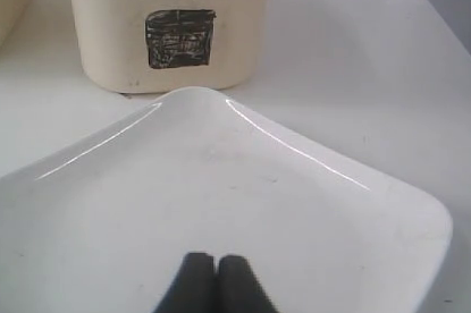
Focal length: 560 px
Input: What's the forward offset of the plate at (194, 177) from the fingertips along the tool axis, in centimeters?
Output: 27 cm
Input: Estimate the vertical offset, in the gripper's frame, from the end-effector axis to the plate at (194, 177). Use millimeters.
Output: 95 mm down
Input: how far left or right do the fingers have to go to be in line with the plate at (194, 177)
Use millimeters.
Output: 12 mm left
